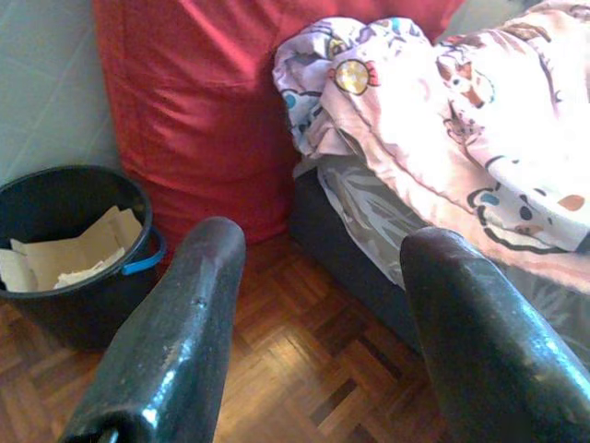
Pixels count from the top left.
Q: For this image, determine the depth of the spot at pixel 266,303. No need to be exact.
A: 35 inches.
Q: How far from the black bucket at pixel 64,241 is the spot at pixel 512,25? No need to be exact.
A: 53 inches.
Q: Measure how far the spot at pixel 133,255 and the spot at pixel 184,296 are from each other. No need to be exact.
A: 23 inches.
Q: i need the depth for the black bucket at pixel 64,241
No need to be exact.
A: 31 inches.
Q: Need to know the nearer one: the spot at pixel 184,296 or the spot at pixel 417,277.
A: The spot at pixel 184,296.
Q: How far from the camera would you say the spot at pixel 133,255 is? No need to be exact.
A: 24 inches.
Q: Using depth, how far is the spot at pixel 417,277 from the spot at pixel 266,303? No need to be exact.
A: 33 inches.
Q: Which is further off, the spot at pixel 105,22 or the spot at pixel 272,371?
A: The spot at pixel 272,371.
